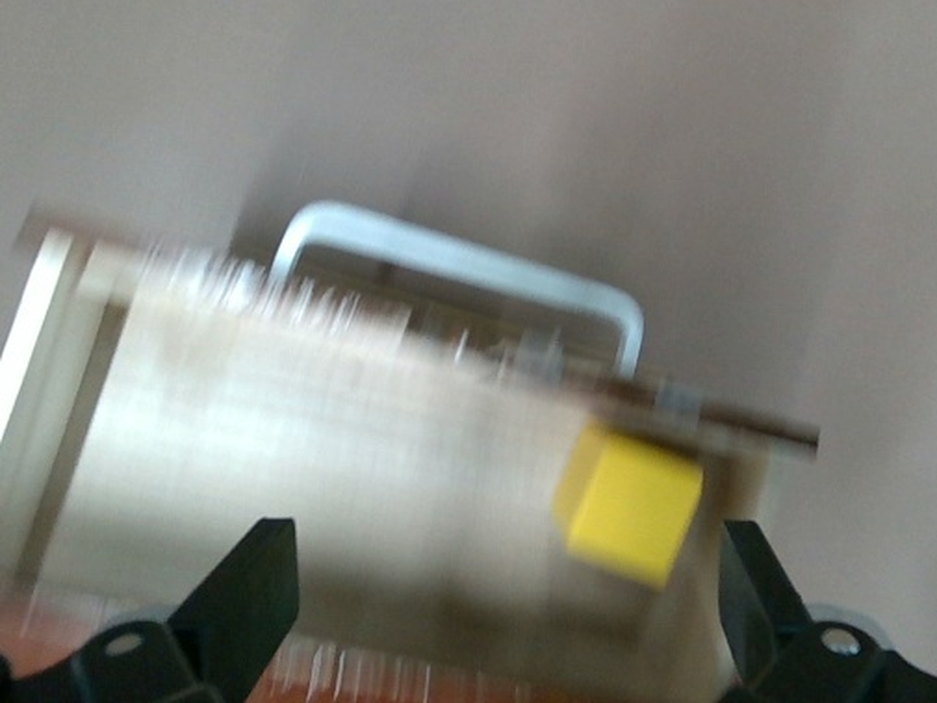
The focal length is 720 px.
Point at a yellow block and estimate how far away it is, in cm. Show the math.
Position in the image: (626, 499)
Edges: (561, 479), (686, 529)
Apparent size = √((686 - 561)² + (529 - 479)²) = 135 px
Real size ≈ 7.0 cm
Depth = focal length · real size / apparent size = 720 · 7.0 / 135 = 37.3 cm
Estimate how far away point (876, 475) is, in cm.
51.8
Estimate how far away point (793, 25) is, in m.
0.509
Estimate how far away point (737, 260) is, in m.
0.502
